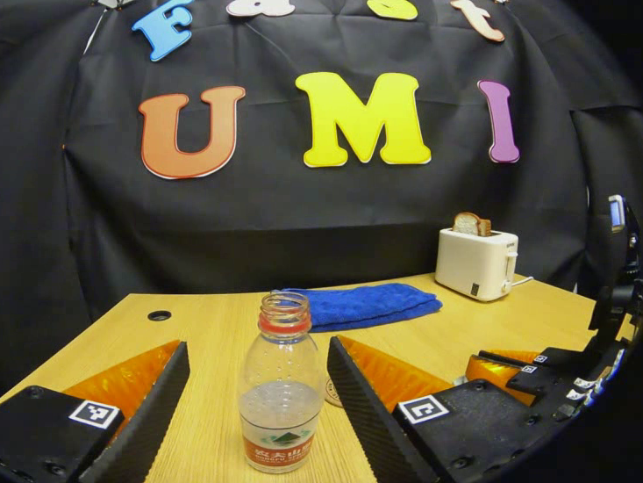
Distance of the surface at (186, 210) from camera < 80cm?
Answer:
Yep.
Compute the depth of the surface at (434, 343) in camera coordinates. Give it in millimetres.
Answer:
392mm.
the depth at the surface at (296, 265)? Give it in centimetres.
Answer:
65.4cm.
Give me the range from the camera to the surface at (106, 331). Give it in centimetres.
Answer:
37.2cm.
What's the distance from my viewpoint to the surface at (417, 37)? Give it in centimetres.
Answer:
62.4cm.
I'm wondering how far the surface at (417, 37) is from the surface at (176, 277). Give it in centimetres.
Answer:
107.8cm.
